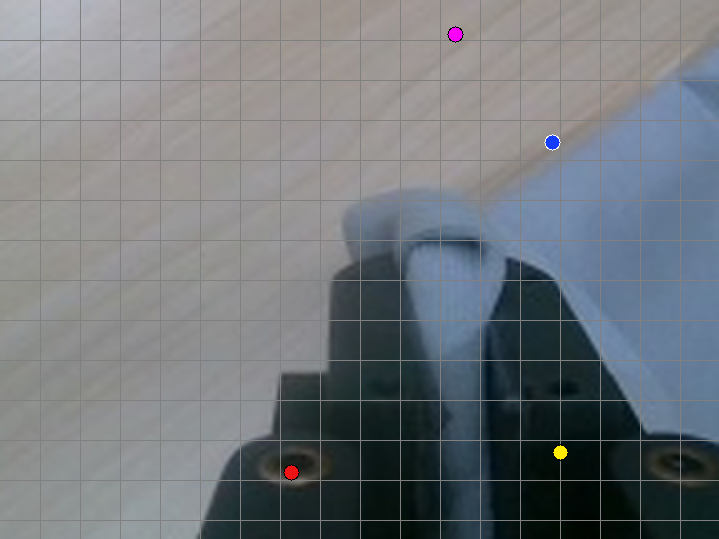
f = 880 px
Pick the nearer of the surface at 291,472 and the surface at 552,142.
The surface at 291,472
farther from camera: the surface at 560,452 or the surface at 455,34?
The surface at 455,34
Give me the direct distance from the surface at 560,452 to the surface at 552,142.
222 millimetres
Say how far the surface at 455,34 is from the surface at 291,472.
258 millimetres
